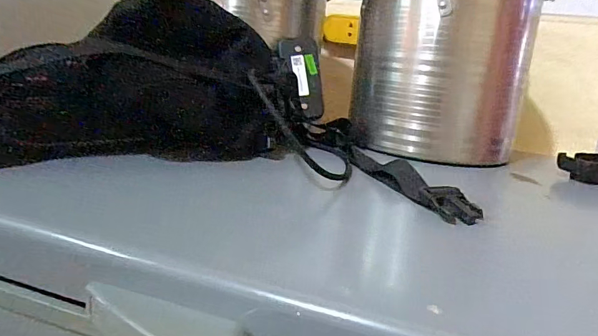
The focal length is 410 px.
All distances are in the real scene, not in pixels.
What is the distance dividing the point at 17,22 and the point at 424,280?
65.7cm

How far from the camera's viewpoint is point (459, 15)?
45.6 cm

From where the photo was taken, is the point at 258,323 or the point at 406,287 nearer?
the point at 258,323

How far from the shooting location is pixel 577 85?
2.151 feet

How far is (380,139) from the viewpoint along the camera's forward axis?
50.5 cm

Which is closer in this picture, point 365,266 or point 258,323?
point 258,323

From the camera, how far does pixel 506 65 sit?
0.459 meters

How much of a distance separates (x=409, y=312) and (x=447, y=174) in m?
0.208

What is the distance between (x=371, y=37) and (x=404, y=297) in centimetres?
35.8

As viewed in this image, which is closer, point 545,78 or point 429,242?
point 429,242

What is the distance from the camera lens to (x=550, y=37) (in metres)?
0.657

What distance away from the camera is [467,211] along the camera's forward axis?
0.301m

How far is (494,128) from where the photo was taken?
474 mm

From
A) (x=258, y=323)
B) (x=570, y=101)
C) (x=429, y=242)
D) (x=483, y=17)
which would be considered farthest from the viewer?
(x=570, y=101)

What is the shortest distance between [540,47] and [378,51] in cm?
37.0

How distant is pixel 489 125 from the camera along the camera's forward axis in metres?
0.475

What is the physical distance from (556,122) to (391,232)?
1.262 ft

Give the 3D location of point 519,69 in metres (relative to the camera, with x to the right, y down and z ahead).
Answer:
(0.265, -0.118, 0.461)

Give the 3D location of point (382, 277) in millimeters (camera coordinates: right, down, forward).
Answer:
(123, 156, 582)

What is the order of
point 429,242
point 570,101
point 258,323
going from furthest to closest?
point 570,101, point 429,242, point 258,323

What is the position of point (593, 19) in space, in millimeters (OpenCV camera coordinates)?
(494, -247, 624)

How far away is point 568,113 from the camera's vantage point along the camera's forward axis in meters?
0.667

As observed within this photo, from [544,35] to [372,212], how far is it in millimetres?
444
